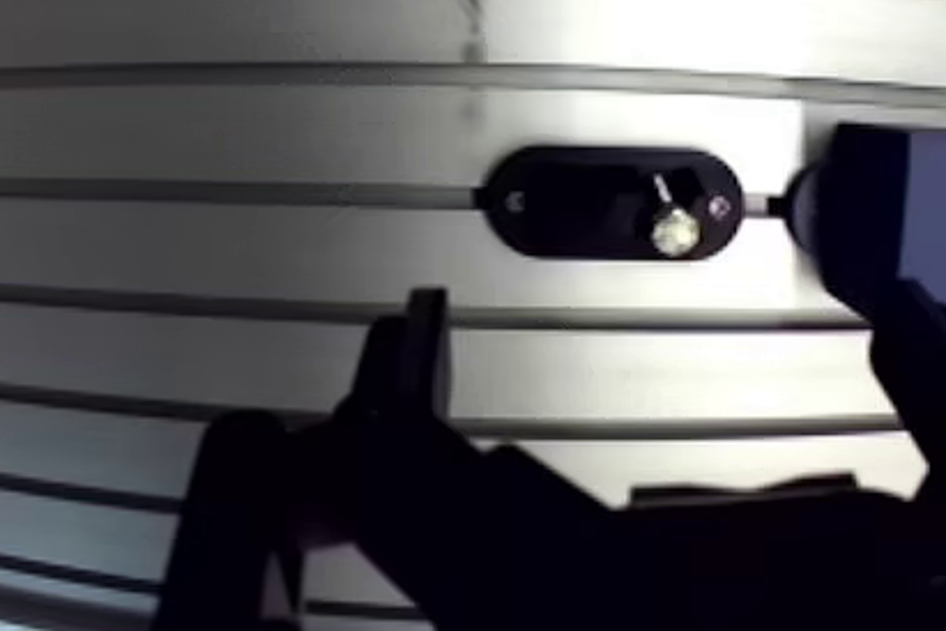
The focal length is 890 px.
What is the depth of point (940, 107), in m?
0.362
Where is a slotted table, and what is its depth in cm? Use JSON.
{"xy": [116, 65], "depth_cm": 35.3}
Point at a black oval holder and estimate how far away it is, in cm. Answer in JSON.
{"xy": [576, 199], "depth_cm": 34.8}
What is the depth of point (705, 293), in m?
0.366
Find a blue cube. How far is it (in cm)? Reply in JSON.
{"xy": [942, 222], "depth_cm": 29.0}
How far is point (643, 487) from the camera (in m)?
0.379
